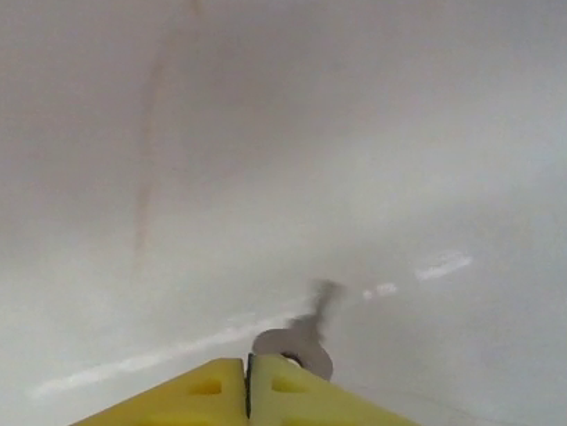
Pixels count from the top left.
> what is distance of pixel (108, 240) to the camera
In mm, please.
Roughly 165 millimetres from the viewpoint.
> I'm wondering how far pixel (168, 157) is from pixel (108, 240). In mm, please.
Around 33 millimetres.
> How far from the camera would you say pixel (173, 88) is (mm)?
I'd say 151 millimetres.
